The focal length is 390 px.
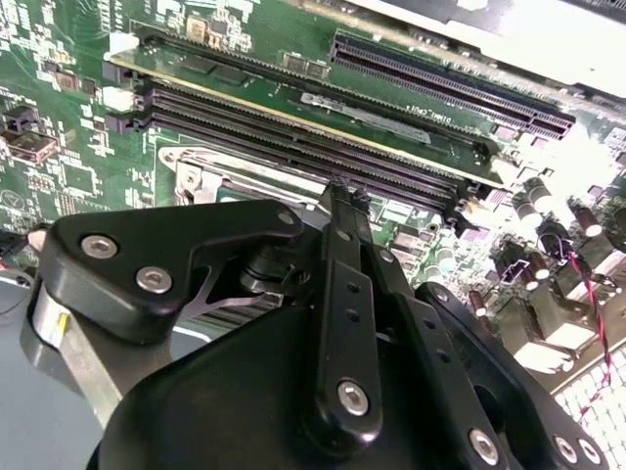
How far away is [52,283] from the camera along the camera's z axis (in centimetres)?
7.0

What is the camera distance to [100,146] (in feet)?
0.585

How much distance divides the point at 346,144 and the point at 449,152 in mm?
43

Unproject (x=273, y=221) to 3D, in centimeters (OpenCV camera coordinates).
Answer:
(-1.0, -0.3, 10.7)

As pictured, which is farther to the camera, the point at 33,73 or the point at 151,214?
the point at 33,73

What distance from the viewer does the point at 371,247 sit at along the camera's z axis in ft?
0.413

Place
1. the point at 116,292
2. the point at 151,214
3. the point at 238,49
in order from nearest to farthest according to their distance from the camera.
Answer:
the point at 116,292 → the point at 151,214 → the point at 238,49

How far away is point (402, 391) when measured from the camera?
0.078 meters

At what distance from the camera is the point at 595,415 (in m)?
0.166

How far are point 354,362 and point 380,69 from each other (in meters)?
0.104

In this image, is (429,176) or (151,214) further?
(429,176)

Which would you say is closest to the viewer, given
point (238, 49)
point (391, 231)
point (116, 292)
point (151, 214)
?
point (116, 292)

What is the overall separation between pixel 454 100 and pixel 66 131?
0.167 meters

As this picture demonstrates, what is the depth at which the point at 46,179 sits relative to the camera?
195mm

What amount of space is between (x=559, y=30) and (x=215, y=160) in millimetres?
135

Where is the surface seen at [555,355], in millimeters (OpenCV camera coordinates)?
(116, 58, 182)

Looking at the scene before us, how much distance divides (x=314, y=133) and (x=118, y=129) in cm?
7.7

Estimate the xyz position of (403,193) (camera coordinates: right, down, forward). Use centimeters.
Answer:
(4.0, -1.7, 16.7)

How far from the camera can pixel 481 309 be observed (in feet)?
0.640

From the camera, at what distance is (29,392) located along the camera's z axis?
199 millimetres

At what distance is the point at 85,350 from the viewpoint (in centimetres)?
6.8

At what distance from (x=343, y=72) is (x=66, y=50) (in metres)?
0.111

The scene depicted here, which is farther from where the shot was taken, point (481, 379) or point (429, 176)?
point (429, 176)
